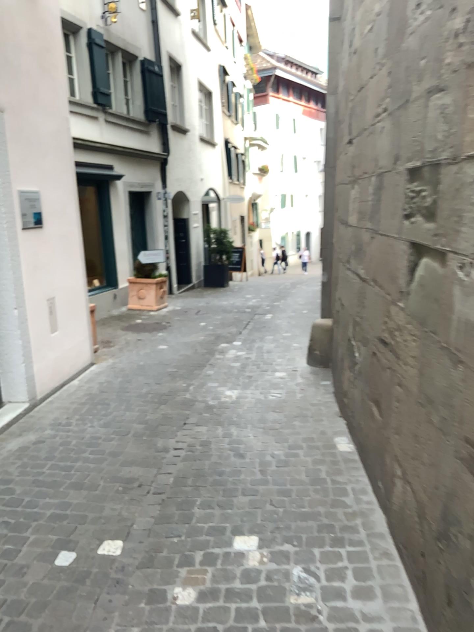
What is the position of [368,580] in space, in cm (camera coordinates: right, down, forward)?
(53, 110, 215)

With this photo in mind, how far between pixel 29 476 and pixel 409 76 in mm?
2956

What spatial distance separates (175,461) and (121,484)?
385 mm

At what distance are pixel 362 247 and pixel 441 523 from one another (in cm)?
181

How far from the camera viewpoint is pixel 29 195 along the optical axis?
419 cm

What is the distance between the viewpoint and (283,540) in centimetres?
247

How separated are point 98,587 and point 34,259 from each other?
2804mm

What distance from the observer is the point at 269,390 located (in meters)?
4.72

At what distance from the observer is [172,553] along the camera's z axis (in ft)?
8.02

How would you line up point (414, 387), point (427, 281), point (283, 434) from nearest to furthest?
point (427, 281) → point (414, 387) → point (283, 434)

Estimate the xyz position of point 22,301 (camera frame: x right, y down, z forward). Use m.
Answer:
(-1.65, -0.06, 4.10)

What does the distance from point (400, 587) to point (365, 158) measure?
218cm

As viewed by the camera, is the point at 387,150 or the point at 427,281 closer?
the point at 427,281

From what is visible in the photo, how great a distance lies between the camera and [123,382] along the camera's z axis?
499 cm

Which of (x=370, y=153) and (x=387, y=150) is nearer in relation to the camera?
(x=387, y=150)

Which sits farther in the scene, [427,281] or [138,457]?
[138,457]

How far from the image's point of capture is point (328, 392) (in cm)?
459

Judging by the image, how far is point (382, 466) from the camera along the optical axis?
2.64m

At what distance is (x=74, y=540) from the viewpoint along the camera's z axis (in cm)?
254

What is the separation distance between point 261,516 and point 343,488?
1.66 ft

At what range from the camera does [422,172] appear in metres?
2.18

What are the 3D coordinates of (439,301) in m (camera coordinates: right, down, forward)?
(0.70, -0.03, 1.83)

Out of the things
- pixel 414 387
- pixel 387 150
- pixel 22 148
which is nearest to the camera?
pixel 414 387
